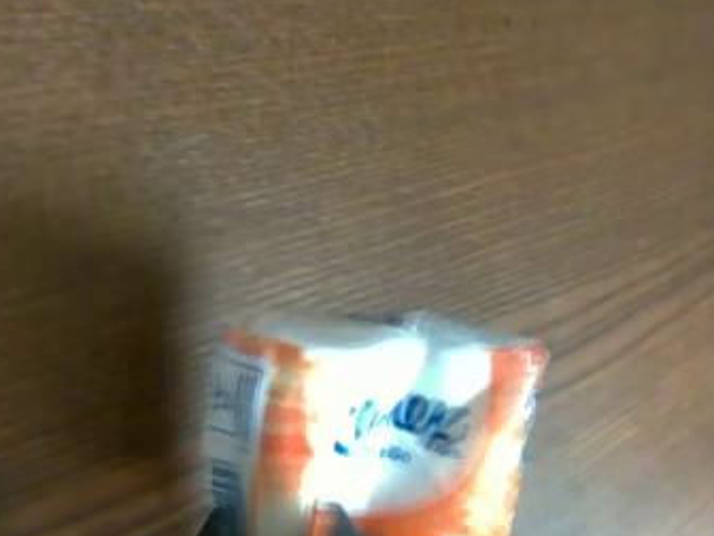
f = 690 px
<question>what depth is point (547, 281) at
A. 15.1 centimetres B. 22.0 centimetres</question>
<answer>B.</answer>
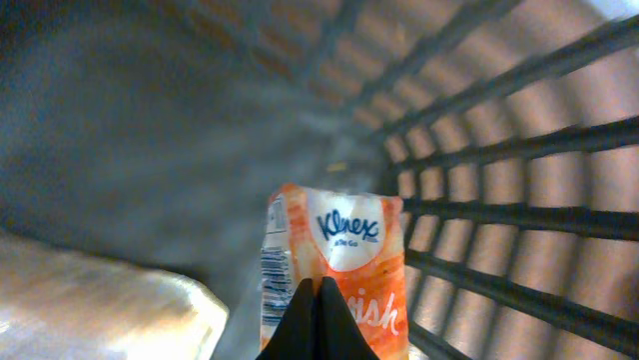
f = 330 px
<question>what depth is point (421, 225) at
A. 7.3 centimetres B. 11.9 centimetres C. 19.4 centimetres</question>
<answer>C.</answer>
